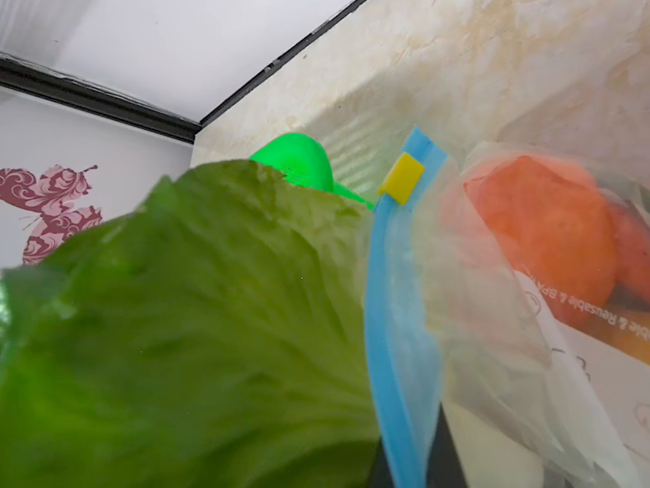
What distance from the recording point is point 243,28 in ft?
1.98

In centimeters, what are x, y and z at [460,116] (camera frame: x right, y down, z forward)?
(10.4, -9.3, 32.0)

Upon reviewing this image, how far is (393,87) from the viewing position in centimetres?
39.6

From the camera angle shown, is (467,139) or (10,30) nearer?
(467,139)

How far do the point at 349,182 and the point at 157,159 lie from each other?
1.789ft

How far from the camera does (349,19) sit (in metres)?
0.48

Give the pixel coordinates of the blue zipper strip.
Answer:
[398, 341]

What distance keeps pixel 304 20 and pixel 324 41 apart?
0.07m

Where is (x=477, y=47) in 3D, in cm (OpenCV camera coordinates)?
(11.9, -14.4, 31.5)

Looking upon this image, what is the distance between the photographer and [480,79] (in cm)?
30.8

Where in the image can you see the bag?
(620, 410)

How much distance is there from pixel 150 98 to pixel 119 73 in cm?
7.1

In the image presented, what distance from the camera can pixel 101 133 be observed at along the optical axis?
821 millimetres

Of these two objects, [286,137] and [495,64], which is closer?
[495,64]

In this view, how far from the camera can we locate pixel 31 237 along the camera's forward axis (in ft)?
2.51

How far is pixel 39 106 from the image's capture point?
2.552ft

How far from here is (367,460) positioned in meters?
0.11

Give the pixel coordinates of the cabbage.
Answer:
(144,375)

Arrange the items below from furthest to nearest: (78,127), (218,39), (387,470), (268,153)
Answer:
(78,127) → (218,39) → (268,153) → (387,470)
